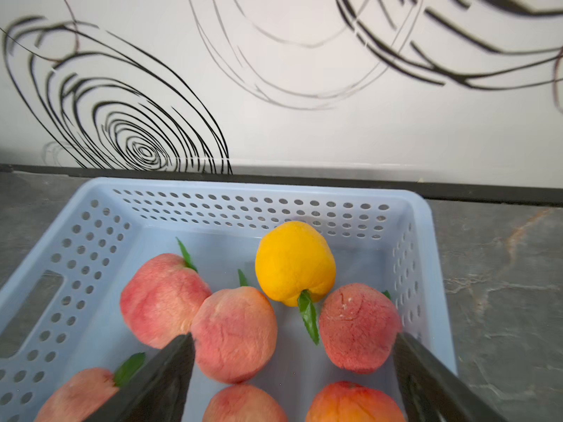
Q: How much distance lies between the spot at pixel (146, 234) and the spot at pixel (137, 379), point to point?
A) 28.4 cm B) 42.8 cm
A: A)
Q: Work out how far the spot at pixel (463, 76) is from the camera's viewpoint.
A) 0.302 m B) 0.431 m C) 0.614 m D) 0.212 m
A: D)
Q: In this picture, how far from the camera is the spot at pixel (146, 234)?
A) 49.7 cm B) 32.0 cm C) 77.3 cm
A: B)
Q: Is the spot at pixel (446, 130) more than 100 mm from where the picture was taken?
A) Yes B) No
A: A)
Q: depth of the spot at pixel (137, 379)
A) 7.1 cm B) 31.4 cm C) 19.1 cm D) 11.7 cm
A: A)
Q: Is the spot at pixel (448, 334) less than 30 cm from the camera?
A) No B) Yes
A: B)
